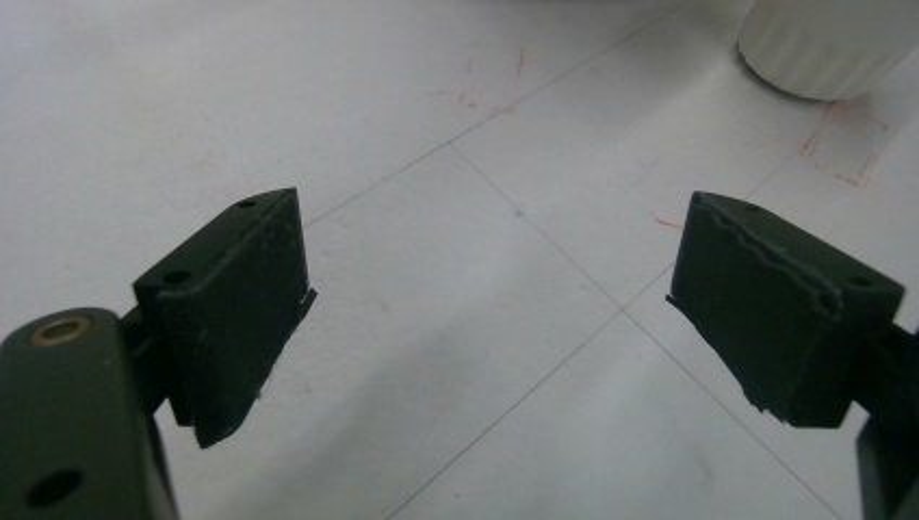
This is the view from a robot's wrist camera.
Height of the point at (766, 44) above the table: 0.7in.
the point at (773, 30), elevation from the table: 1.0in.
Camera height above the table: 5.5in.
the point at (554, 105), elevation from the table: 0.0in.
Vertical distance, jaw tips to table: 1.9in.
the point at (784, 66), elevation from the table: 0.6in.
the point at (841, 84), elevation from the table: 0.6in.
